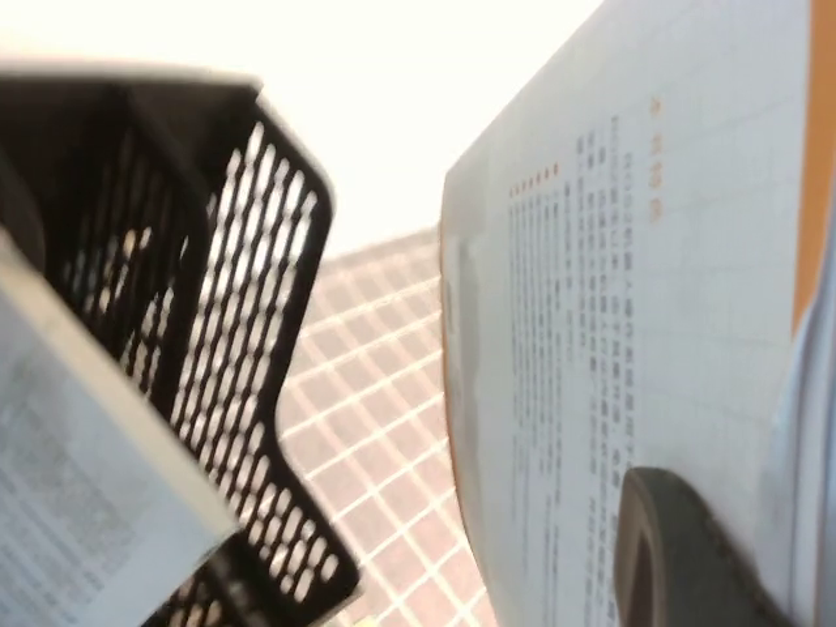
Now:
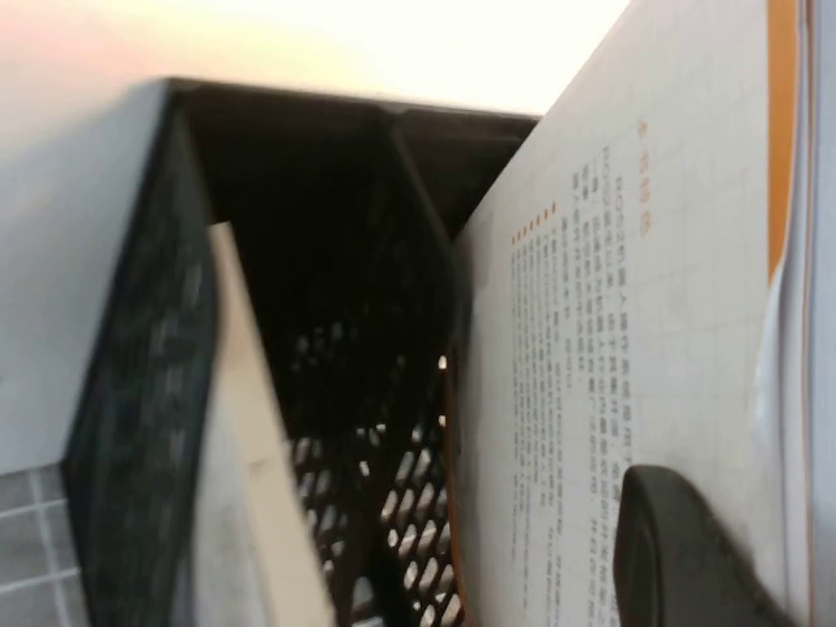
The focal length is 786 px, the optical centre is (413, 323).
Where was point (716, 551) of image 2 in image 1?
on the gripper
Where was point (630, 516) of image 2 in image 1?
on the gripper
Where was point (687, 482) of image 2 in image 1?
on the gripper
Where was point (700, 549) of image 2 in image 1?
on the gripper
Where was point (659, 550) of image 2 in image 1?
on the gripper
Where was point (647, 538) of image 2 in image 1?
on the gripper
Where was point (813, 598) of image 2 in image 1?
on the gripper
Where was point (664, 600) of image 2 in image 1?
on the gripper
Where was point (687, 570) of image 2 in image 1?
on the gripper
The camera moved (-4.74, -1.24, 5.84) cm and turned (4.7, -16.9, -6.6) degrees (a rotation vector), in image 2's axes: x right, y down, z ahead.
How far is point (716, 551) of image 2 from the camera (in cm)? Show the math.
Match in image 1: it moves with the camera, so can't triangulate
Depth by eye ≈ 8.5 cm
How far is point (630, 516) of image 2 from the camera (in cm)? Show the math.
Match in image 1: it moves with the camera, so can't triangulate
Depth by eye ≈ 10.5 cm
